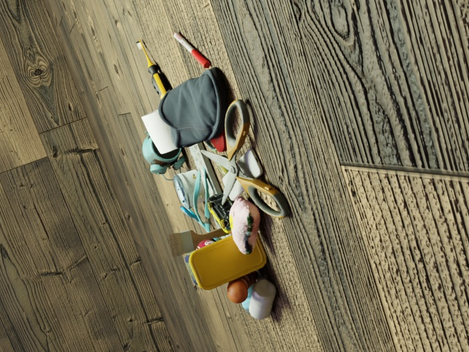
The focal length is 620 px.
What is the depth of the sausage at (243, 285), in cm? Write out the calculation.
Opposite edges: (226, 288), (257, 275)
Physical size parallel to the image plane ≈ 6.4 cm
Size in the image = √((257 - 226)² + (288 - 275)²) = 34 px
Distance from the camera = focal length · physical size / size in the image = 620 · 6.4 / 34 = 116.7 cm
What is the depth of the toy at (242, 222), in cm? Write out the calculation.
Opposite edges: (244, 198), (244, 254)
Physical size parallel to the image plane ≈ 9.8 cm
Size in the image = 254 - 198 = 56 px
Distance from the camera = focal length · physical size / size in the image = 620 · 9.8 / 56 = 108.5 cm
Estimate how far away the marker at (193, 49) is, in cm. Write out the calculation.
Opposite edges: (174, 32), (210, 67)
Physical size parallel to the image plane ≈ 8.7 cm
Size in the image = √((210 - 174)² + (67 - 32)²) = 50 px
Distance from the camera = focal length · physical size / size in the image = 620 · 8.7 / 50 = 107.9 cm
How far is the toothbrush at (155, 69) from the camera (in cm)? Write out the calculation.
Opposite edges: (136, 42), (166, 92)
Physical size parallel to the image plane ≈ 12.8 cm
Size in the image = √((166 - 136)² + (92 - 42)²) = 58 px
Distance from the camera = focal length · physical size / size in the image = 620 · 12.8 / 58 = 136.8 cm
